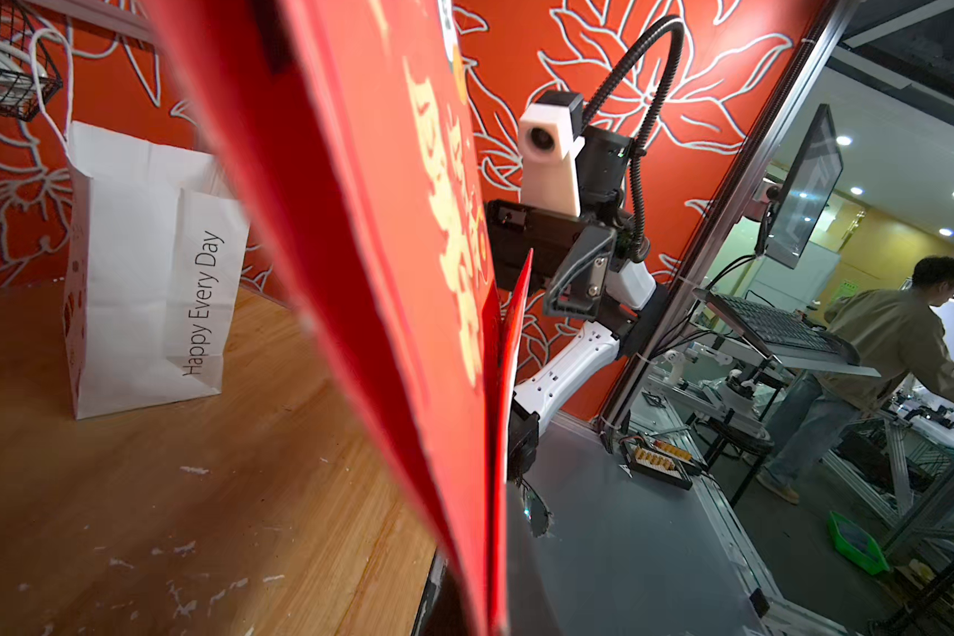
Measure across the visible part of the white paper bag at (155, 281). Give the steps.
Actual size ~ 33.4 cm
Endpoints: (155, 144), (155, 404)
Size in the image = 404 - 144 = 260 px
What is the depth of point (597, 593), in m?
0.503
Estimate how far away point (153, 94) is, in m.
0.675
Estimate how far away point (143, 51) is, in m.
0.635
